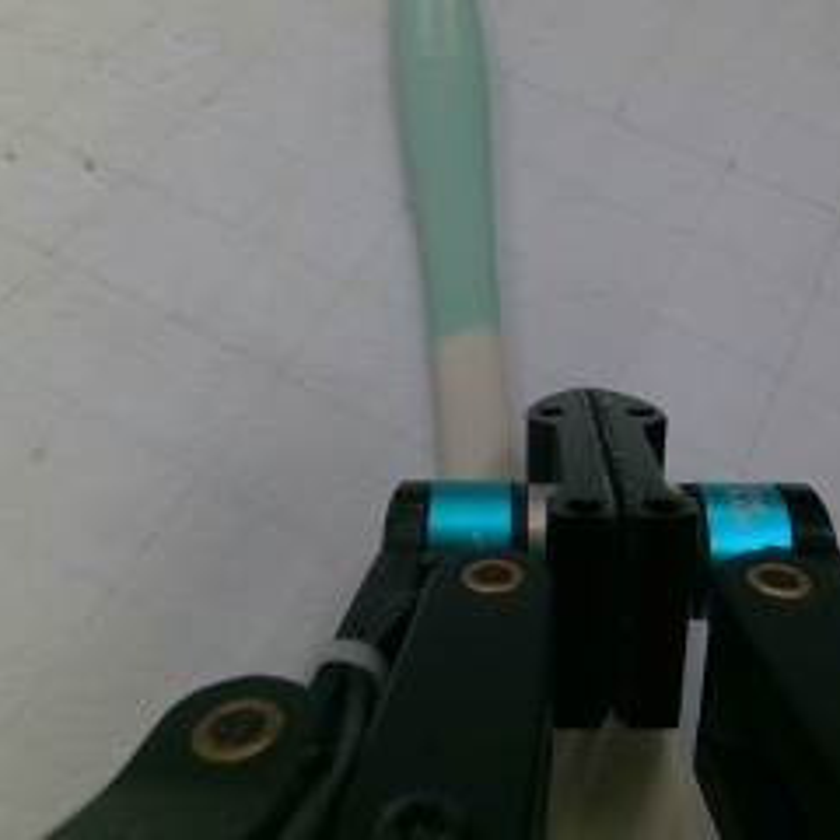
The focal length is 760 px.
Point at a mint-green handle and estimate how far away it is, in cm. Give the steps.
Position in the image: (439, 187)
Edges: (406, 171), (489, 161)
Span in pixels = √((489 − 406)² + (171 − 161)²) = 84 px
Physical span ≈ 1.6 cm
Distance from the camera = focal length × physical span / span in pixels = 760 × 1.6 / 84 = 14.5 cm
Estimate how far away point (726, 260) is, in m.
0.139
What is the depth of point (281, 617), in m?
0.106
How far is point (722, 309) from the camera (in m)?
0.135
